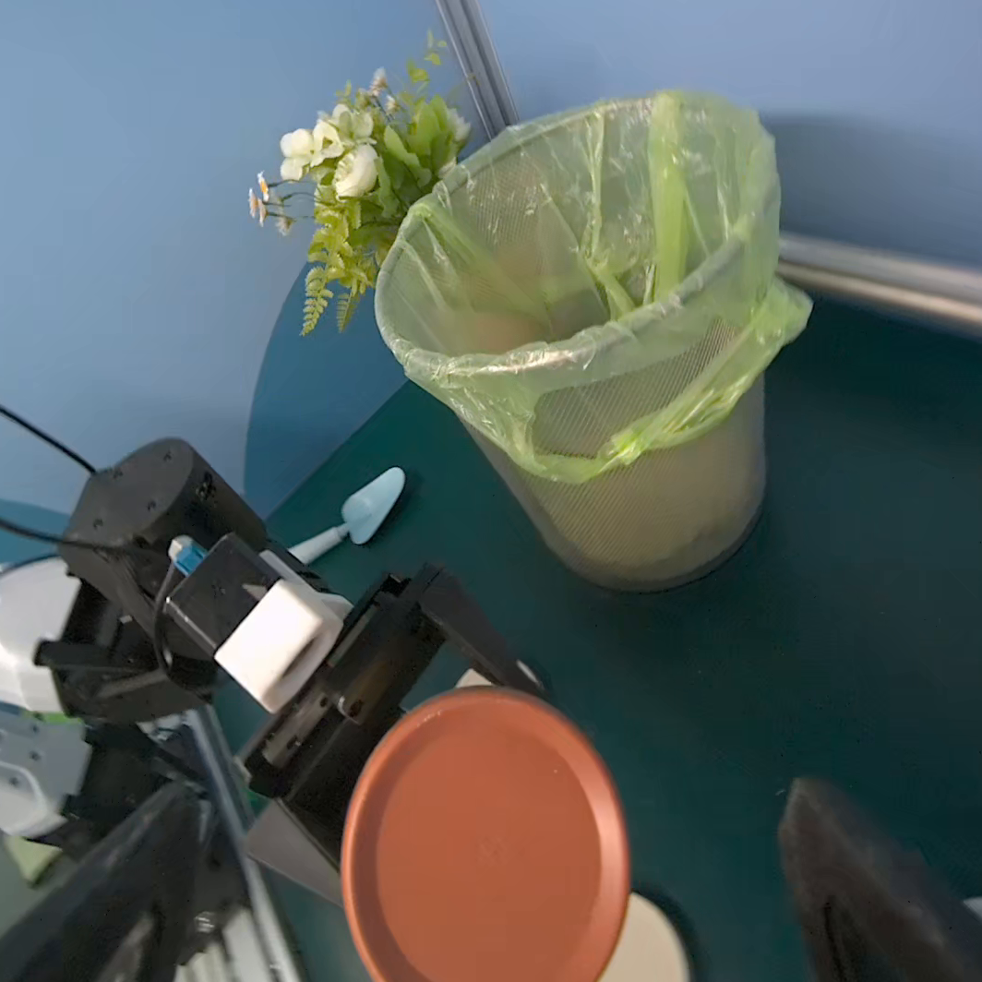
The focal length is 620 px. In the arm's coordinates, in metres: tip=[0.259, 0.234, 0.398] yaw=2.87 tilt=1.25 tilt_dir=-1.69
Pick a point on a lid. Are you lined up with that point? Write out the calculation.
Lid: at (485, 852)
Where the gripper would land, going straight down: (630, 940)
Offset right in the picture ≈ -0.032 m
Offset up in the picture ≈ 0.017 m
Picture right, in the arm's axes = (cos(yaw), sin(yaw)) = (cos(2.87), sin(2.87)) = (-0.963, 0.268)
Picture up, in the arm's axes = (-sin(yaw), cos(yaw)) = (-0.268, -0.963)
Move = offset right * picture right + offset up * picture up = -0.032 * (-0.963, 0.268) + 0.017 * (-0.268, -0.963) = (0.026, -0.025) m
Goal = tip + move = (0.259, 0.234) + (0.026, -0.025) = (0.285, 0.209) m
Distance to move = sqrt(0.026^2 + (-0.025)^2) = 0.036 m
Lined up (within 0.02 m)? 0.036 >= 0.02, so no
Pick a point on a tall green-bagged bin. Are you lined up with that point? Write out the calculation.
Tall green-bagged bin: at (583, 394)
Where the gripper would land, going straight down: (630, 940)
Offset right in the picture ≈ 0.005 m (as if seen from straight overhead; perspective puts the point's pixel left of the landing spot)
Offset up in the picture ≈ 0.236 m
Picture right, in the arm's axes = (cos(yaw), sin(yaw)) = (cos(2.87), sin(2.87)) = (-0.963, 0.268)
Picture up, in the arm's axes = (-sin(yaw), cos(yaw)) = (-0.268, -0.963)
Move = offset right * picture right + offset up * picture up = 0.005 * (-0.963, 0.268) + 0.236 * (-0.268, -0.963) = (-0.068, -0.226) m
Goal = tip + move = (0.259, 0.234) + (-0.068, -0.226) = (0.191, 0.008) m
Distance to move = sqrt((-0.068)^2 + (-0.226)^2) = 0.236 m
Lined up (within 0.02 m)? 0.236 >= 0.02, so no
